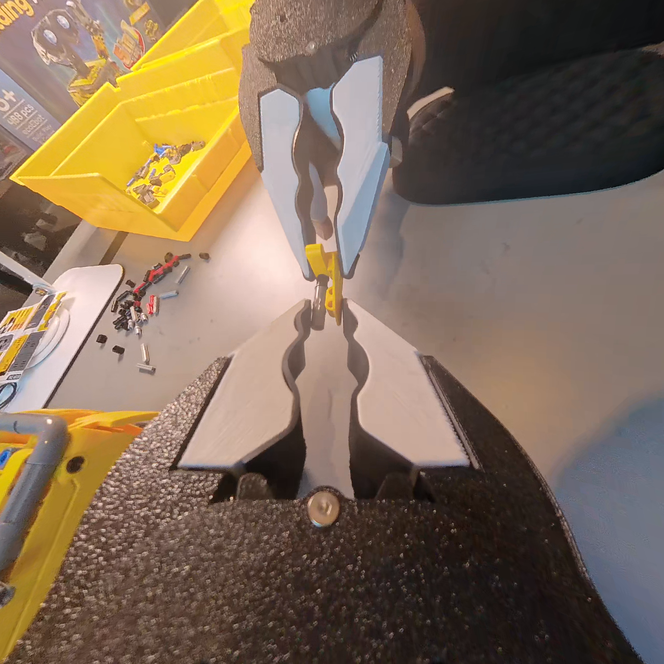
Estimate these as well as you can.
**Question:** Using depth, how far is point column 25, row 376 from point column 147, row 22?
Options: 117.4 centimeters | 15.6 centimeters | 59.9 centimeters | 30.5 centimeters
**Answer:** 59.9 centimeters

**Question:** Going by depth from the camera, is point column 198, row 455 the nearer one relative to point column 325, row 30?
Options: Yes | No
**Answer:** Yes

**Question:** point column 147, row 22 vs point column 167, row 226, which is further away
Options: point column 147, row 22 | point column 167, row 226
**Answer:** point column 147, row 22

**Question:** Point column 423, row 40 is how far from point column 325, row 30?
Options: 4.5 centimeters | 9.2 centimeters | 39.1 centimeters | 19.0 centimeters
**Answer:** 9.2 centimeters

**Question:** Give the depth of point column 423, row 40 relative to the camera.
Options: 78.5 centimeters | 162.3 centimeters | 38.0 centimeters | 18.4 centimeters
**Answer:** 18.4 centimeters

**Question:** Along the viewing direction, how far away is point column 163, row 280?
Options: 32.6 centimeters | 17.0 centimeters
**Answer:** 32.6 centimeters

